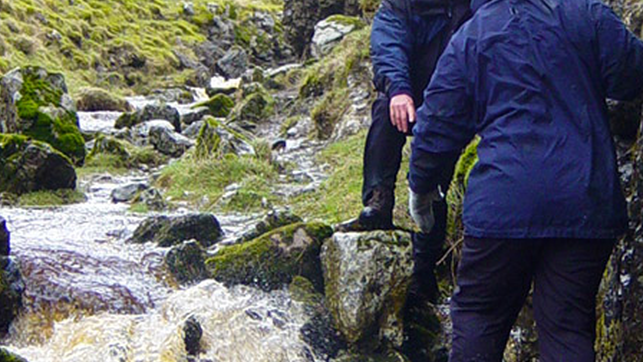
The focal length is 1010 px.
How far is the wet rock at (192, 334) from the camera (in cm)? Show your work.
Edges: (191, 316), (193, 359)
True size ≈ 33.5 cm
Size in pixels = √((193 - 191)² + (359 - 316)²) = 43 px
Depth = focal length × true size / size in pixels = 1010 × 33.5 / 43 = 786.9 cm
